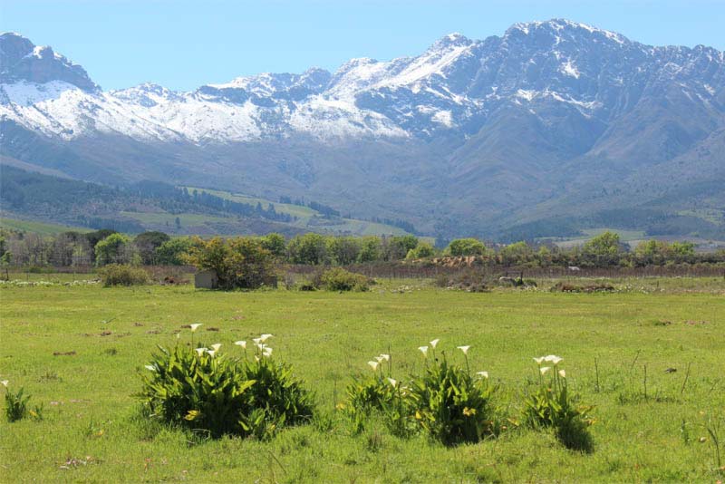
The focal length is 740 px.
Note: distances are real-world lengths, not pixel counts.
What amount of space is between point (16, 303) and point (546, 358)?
45015 millimetres

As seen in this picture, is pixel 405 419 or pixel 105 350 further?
pixel 105 350

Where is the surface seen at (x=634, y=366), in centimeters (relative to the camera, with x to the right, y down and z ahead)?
(811, 371, 2203)

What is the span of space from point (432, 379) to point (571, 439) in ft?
8.96

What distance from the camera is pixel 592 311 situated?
44125 millimetres

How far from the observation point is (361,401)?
15320 millimetres

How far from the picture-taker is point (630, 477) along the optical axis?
465 inches

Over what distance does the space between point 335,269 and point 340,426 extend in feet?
199

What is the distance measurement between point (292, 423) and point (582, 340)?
17222 millimetres

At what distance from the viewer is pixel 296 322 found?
36969 mm

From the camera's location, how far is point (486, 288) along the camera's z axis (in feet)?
235

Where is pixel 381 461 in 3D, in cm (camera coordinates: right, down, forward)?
(32, 375, 1261)

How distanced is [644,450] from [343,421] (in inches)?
221

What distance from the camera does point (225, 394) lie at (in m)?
14.4

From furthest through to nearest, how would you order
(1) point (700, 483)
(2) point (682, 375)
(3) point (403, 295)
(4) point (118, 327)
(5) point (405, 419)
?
(3) point (403, 295), (4) point (118, 327), (2) point (682, 375), (5) point (405, 419), (1) point (700, 483)

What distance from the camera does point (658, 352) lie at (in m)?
25.5

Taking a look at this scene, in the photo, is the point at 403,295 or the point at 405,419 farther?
the point at 403,295

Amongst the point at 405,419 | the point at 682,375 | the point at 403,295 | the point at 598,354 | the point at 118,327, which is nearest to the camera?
the point at 405,419

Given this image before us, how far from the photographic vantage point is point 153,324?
117 ft

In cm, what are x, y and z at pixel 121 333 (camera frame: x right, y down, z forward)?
(-1030, 390, 3169)

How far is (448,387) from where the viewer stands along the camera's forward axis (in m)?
14.0

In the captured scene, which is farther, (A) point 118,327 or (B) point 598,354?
(A) point 118,327

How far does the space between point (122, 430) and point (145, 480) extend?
3.01 meters
